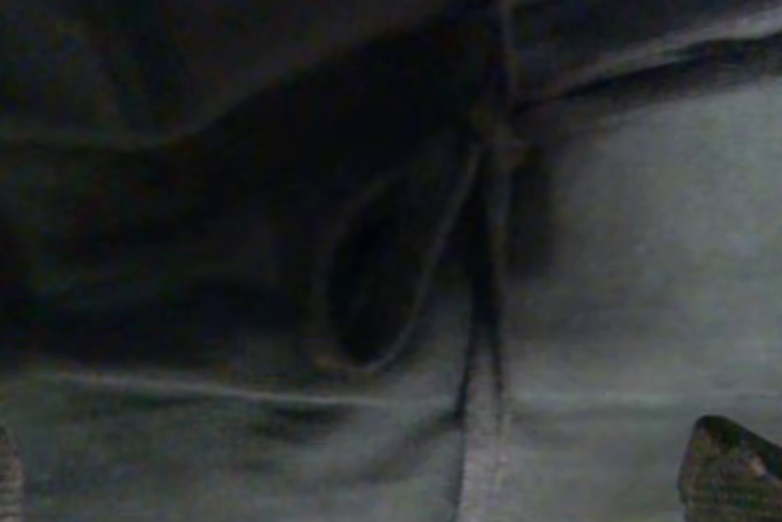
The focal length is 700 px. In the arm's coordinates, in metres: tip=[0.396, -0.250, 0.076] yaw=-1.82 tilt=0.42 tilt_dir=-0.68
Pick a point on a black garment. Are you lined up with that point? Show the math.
Black garment: at (69, 65)
Going straight down, the gripper lands at: (278, 334)
Gap right in the picture ≈ -0.045 m
Gap up in the picture ≈ 0.060 m
Picture right, in the arm's axes = (cos(yaw), sin(yaw)) = (cos(-1.82), sin(-1.82)) = (-0.247, -0.969)
Picture up, in the arm's axes = (-sin(yaw), cos(yaw)) = (0.969, -0.247)
Move = gap right × picture right + gap up × picture up = -0.045 × (-0.247, -0.969) + 0.060 × (0.969, -0.247) = (0.069, 0.029) m
Goal = tip + move = (0.396, -0.250) + (0.069, 0.029) = (0.465, -0.221) m
Length of the move = √(0.069² + 0.029²) = 0.075 m
Lined up (within 0.02 m)? 0.075 ≥ 0.02, so no
